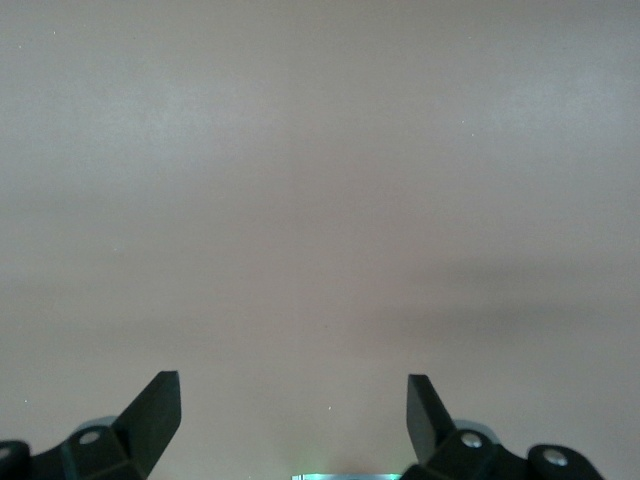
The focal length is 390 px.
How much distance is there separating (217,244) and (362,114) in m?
0.288

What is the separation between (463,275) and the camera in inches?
23.06

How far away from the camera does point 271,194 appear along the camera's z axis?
574 millimetres

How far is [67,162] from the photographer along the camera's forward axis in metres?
0.572

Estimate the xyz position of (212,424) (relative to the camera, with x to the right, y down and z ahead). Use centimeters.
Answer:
(-18.1, 30.2, 63.4)

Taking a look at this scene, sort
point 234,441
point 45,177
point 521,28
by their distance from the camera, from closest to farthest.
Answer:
point 521,28 → point 45,177 → point 234,441

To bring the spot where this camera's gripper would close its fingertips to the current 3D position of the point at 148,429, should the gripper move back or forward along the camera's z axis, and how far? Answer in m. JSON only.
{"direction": "back", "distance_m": 0.042}

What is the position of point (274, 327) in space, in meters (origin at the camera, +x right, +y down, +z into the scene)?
(-0.075, 0.134, 0.606)

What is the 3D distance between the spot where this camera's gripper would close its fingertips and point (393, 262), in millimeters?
439

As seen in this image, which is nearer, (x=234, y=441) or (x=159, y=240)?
(x=159, y=240)

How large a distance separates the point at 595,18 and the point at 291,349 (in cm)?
64.3

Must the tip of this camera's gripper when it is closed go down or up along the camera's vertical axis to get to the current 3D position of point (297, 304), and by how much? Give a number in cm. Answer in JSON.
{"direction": "down", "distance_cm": 3.8}

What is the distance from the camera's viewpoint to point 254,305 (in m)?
0.601

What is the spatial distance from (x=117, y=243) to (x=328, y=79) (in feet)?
1.313

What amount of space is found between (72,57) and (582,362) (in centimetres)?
89.1

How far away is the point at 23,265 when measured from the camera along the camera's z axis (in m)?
0.598

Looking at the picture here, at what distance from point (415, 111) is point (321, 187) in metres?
0.172

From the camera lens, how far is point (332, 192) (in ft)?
1.876

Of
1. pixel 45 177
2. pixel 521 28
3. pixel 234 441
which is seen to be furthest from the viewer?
pixel 234 441

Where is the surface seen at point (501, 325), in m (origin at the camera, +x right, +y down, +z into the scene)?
(0.277, 0.130, 0.596)

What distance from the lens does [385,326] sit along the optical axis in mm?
601

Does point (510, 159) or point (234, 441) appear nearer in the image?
point (510, 159)

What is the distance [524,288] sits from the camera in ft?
1.923

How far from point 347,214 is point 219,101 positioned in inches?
9.71

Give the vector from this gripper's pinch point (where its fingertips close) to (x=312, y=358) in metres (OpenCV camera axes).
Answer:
(-0.005, 0.125, 0.449)

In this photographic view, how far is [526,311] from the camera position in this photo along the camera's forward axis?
591 mm

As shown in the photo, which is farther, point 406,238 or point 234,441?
point 234,441
